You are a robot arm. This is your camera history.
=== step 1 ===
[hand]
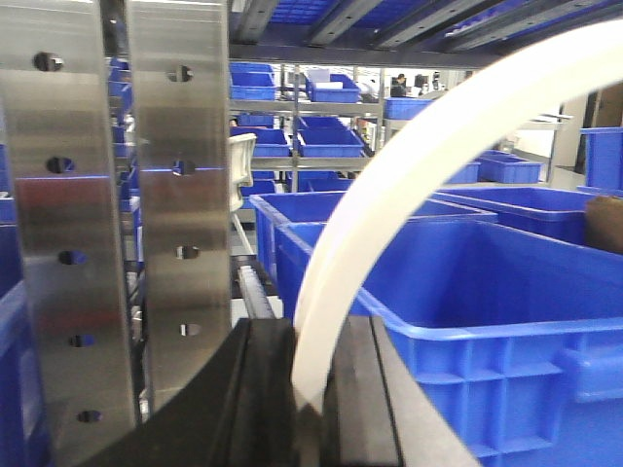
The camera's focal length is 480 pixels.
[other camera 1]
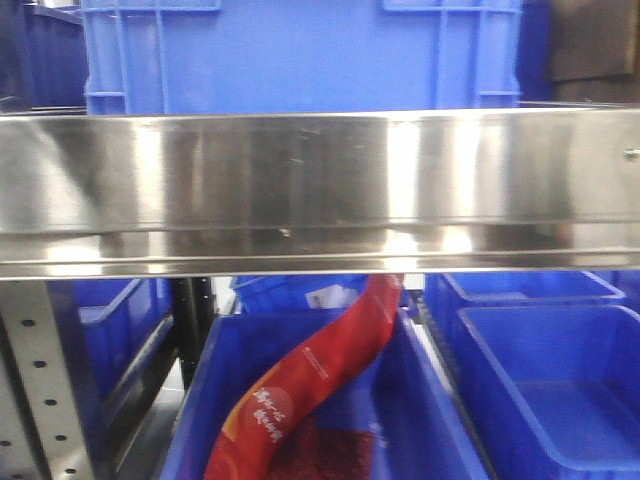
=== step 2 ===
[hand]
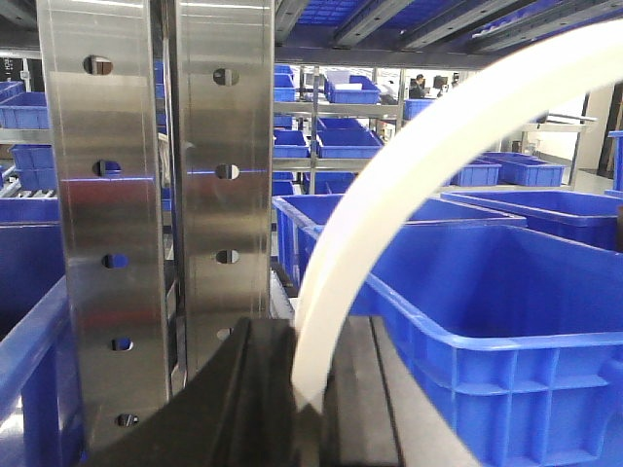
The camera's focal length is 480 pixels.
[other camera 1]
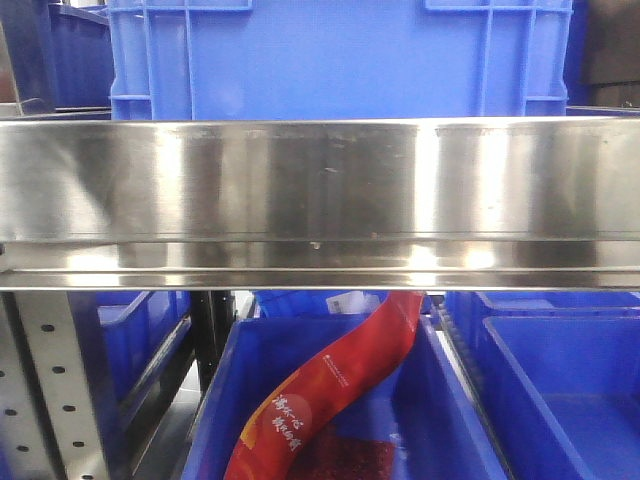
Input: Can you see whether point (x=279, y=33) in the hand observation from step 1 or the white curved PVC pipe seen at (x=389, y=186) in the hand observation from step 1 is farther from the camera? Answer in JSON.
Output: {"result": "point (x=279, y=33) in the hand observation from step 1"}
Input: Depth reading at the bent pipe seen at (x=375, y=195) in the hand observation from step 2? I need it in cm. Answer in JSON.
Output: {"result_cm": 8.5}
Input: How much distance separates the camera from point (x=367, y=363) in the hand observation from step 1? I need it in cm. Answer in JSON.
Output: {"result_cm": 9.0}
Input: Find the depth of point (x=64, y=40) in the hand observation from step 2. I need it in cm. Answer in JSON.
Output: {"result_cm": 21.9}
